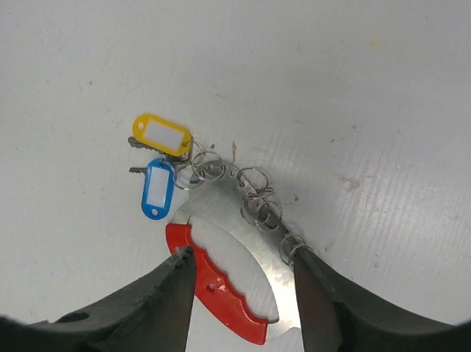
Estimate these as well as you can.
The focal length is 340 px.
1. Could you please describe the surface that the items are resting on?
They are on a plain, pale surface with a few small marks and stains.
2. left/right distance from the fingertips to the yellow tag at (163, 134)
Roughly is fine. Write numbers in words.
Sixty-two millimetres to the left
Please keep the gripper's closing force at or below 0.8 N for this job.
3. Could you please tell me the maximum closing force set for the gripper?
0.8 N
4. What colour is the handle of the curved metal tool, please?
Red
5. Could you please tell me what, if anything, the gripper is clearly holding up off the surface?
Nothing that can be clearly seen
6. Relative to the gripper, how far over to the left or right is the blue tag at (156, 188)? Roughly is fine. Write numbers in words.
Seventy millimetres to the left
